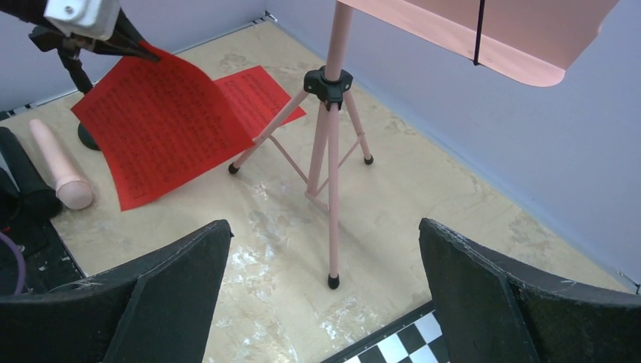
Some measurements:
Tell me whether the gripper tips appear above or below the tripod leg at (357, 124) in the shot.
below

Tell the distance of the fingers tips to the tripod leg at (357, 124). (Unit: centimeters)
~41.3 cm

